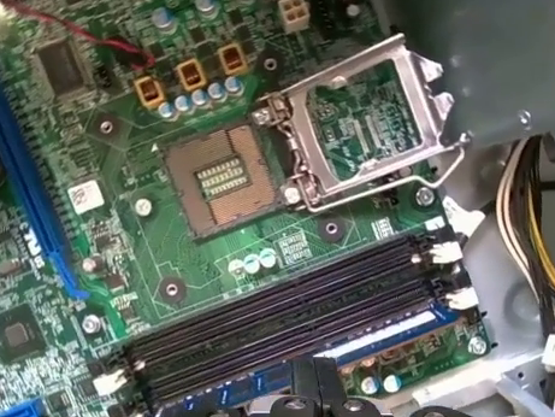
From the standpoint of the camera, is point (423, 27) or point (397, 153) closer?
point (423, 27)

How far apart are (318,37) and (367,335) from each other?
0.413ft

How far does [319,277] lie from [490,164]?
95 mm

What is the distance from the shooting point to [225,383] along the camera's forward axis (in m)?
0.19

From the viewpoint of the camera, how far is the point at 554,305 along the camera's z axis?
8.42 inches

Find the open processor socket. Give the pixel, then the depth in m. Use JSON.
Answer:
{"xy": [218, 177], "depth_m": 0.206}

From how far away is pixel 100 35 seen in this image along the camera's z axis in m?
0.20

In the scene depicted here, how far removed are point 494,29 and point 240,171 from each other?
108mm

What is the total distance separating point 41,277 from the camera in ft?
0.67

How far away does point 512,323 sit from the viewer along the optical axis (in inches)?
8.74

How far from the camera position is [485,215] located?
212 mm

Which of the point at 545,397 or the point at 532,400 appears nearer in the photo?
the point at 532,400

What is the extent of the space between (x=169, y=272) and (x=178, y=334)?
27 millimetres

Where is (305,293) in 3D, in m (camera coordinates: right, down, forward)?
(0.012, 0.037, 0.203)

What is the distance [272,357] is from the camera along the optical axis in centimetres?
19.6

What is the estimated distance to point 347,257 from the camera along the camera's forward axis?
203mm

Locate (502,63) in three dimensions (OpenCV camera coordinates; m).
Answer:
(0.067, -0.043, 0.144)

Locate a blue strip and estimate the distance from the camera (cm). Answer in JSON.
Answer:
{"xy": [394, 335], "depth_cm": 18.1}

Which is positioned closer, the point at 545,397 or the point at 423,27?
the point at 423,27
